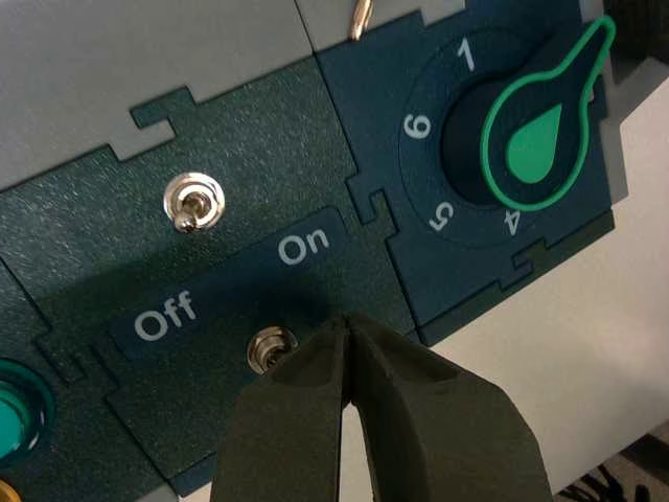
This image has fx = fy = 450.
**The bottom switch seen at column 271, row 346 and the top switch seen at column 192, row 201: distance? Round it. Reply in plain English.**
I get 2 inches.

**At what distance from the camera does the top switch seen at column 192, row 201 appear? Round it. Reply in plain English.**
The depth is 5 inches.

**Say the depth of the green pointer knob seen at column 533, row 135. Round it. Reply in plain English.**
Roughly 6 inches from the viewpoint.

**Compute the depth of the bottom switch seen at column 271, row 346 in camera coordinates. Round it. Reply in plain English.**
6 inches.

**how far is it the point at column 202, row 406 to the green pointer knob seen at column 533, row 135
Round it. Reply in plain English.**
That's roughly 5 inches.

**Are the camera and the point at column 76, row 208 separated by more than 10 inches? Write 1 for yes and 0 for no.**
0

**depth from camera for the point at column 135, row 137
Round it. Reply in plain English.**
It's 5 inches away.

